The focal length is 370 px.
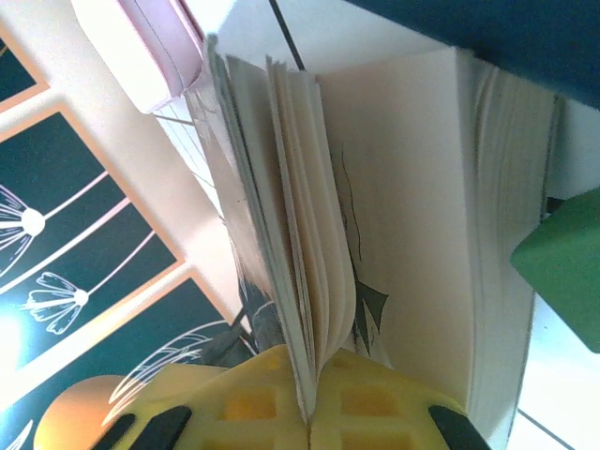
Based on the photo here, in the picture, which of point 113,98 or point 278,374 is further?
point 113,98

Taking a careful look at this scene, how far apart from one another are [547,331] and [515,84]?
0.066 m

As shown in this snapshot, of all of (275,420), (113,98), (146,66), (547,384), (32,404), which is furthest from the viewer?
(32,404)

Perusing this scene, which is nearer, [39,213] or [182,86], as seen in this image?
[182,86]

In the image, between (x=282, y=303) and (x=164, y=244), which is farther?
(x=164, y=244)

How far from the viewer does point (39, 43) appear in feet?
1.653

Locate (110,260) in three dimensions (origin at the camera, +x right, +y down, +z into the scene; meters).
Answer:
(-0.322, 0.053, 0.626)

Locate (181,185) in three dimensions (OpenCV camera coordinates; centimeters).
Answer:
(-20.2, -7.5, 63.0)

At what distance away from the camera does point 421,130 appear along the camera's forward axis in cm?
6.3

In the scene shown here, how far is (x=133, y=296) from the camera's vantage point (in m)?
0.657

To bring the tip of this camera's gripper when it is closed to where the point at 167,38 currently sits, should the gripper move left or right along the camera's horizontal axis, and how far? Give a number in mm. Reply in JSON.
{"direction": "left", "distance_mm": 62}

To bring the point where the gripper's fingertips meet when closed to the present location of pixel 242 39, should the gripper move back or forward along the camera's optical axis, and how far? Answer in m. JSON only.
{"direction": "forward", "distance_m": 0.045}

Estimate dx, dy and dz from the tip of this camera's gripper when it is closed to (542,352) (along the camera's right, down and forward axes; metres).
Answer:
(0.064, -0.001, 0.006)

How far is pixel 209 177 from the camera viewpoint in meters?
0.472

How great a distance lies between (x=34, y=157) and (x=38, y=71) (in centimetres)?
12.2

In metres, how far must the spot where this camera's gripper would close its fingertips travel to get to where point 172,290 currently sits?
0.643

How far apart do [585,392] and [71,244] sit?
0.669 meters

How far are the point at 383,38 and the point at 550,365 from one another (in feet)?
0.312

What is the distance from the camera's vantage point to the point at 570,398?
0.102 metres

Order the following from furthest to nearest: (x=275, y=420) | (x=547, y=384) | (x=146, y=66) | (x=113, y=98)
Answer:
(x=113, y=98), (x=146, y=66), (x=547, y=384), (x=275, y=420)

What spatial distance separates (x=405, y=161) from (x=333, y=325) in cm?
3.6

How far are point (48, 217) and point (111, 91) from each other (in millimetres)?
218

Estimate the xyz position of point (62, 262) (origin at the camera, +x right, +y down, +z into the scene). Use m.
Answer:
(-0.386, 0.055, 0.596)

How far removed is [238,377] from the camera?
0.073 m

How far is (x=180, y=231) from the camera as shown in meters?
0.657

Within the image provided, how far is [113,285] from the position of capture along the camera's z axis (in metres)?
0.639

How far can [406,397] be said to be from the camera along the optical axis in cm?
6.4
